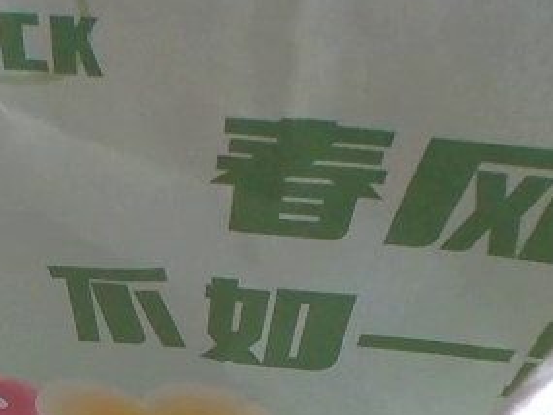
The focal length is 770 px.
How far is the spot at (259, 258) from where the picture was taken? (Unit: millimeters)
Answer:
The spot at (259, 258) sits about 102 millimeters away.
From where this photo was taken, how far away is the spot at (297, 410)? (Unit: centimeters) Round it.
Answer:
Around 12 centimeters.
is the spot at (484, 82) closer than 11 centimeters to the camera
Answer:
yes
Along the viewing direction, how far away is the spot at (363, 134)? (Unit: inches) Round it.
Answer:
4 inches.
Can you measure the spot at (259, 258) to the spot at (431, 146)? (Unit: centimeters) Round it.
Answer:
It comes to 3 centimeters.
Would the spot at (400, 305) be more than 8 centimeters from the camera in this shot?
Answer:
yes
